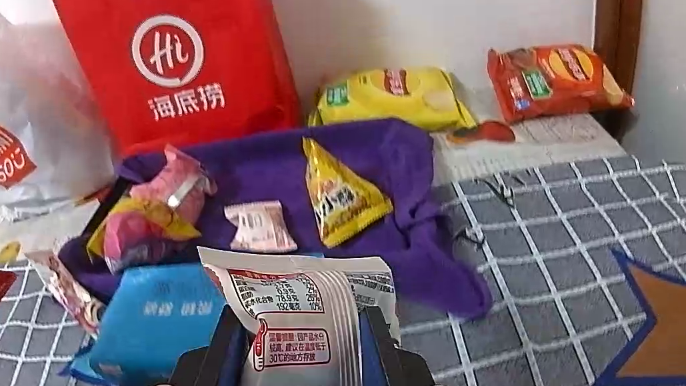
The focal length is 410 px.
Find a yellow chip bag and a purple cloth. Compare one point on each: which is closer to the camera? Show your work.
Yellow chip bag: pixel (347, 203), depth ≈ 33.6 cm
Purple cloth: pixel (262, 167), depth ≈ 45.7 cm
Depths: 33.6 < 45.7
Answer: yellow chip bag
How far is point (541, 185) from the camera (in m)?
0.336
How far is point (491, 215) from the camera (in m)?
0.325
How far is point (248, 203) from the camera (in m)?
0.417
